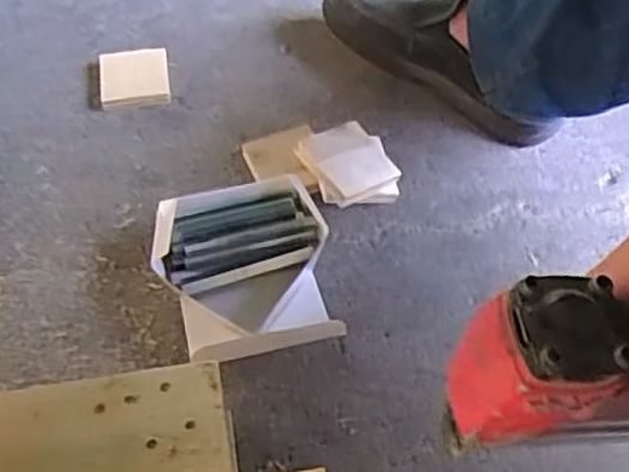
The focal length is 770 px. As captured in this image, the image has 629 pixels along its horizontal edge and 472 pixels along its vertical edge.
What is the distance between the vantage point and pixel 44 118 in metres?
0.779

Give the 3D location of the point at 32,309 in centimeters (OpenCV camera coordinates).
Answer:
(-24.6, 6.4, 66.0)

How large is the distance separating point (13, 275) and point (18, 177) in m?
0.109

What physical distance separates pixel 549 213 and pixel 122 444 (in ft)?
1.468

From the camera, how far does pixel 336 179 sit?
68.6 cm

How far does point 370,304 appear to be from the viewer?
672 mm

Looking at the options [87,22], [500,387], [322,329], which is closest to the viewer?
[500,387]

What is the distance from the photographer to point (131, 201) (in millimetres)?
724

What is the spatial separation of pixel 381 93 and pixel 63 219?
342 millimetres

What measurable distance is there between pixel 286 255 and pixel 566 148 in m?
0.319

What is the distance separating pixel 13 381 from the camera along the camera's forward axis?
0.624 metres

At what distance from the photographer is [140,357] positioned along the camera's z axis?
636 millimetres

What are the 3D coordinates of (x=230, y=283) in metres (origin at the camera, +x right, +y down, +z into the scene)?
(-0.072, 0.041, 0.651)

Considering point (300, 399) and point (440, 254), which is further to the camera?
point (440, 254)

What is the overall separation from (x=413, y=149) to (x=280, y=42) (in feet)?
0.648

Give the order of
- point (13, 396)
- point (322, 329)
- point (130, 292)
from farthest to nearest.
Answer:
point (130, 292)
point (322, 329)
point (13, 396)

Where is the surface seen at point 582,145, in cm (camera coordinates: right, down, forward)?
(26.5, -8.9, 77.3)

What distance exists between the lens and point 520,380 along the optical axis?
11.90 inches

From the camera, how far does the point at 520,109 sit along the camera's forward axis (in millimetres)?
712

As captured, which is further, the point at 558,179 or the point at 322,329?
the point at 558,179

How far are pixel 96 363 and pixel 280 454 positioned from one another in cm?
17.2

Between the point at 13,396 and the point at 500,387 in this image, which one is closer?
the point at 500,387

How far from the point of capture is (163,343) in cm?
64.4
